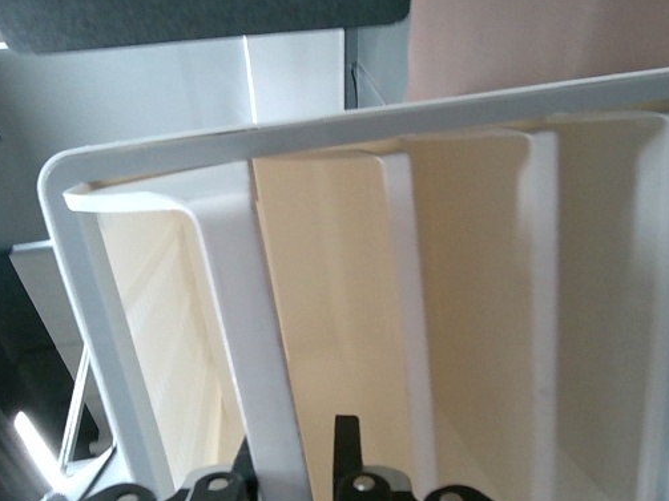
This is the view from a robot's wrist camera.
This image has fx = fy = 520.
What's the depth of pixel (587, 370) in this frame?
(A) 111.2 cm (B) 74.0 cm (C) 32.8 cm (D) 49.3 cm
(C) 32.8 cm
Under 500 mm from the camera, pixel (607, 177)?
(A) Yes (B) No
(A) Yes
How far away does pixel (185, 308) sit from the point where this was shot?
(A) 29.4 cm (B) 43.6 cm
(A) 29.4 cm
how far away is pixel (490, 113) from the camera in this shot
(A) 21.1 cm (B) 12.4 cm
(A) 21.1 cm
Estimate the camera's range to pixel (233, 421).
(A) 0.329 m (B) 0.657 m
(A) 0.329 m
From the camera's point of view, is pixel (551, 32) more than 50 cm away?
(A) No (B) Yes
(A) No
